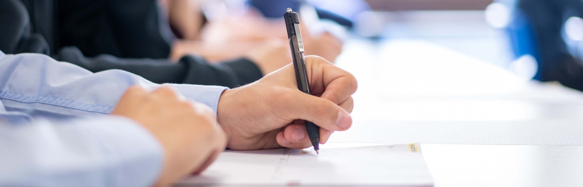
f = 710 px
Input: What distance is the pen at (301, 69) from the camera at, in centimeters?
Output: 64.6 centimeters
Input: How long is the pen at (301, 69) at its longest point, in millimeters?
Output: 138 millimeters
